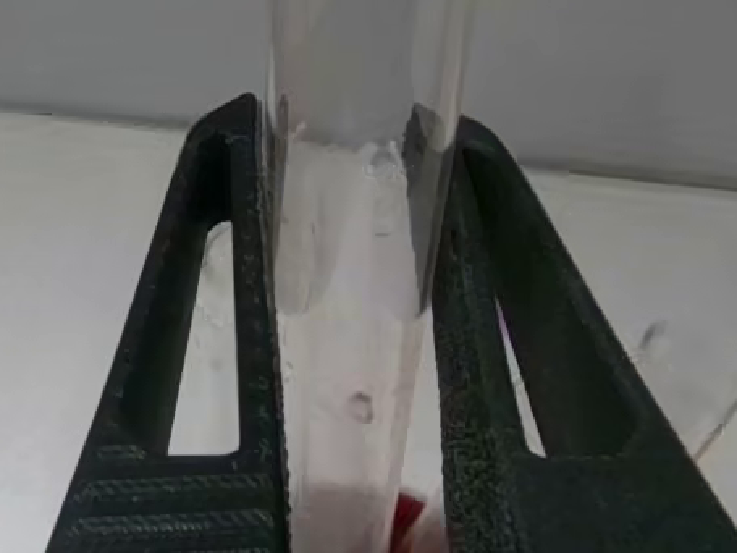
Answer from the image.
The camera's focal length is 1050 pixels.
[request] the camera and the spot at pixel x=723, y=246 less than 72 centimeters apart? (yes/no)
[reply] yes
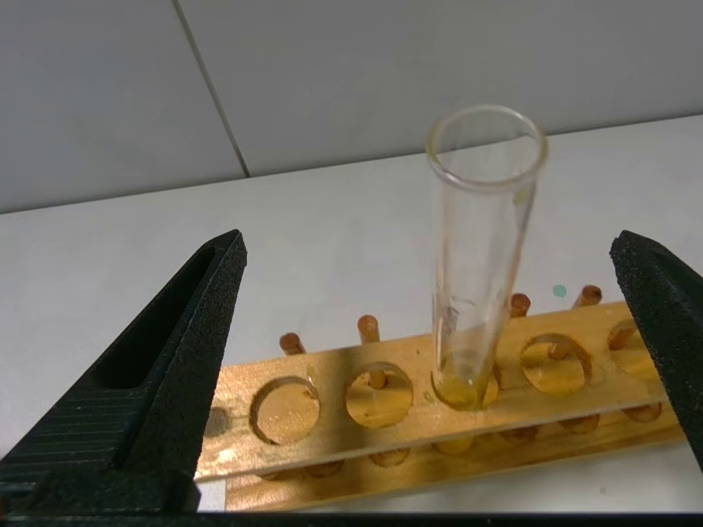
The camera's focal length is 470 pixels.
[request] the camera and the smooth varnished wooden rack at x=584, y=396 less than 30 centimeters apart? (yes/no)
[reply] yes
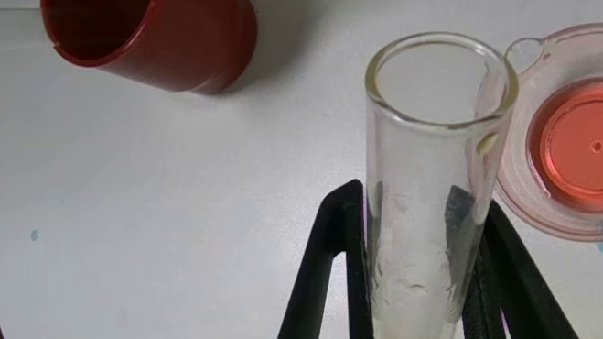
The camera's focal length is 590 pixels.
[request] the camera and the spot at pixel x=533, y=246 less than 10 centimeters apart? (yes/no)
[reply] no
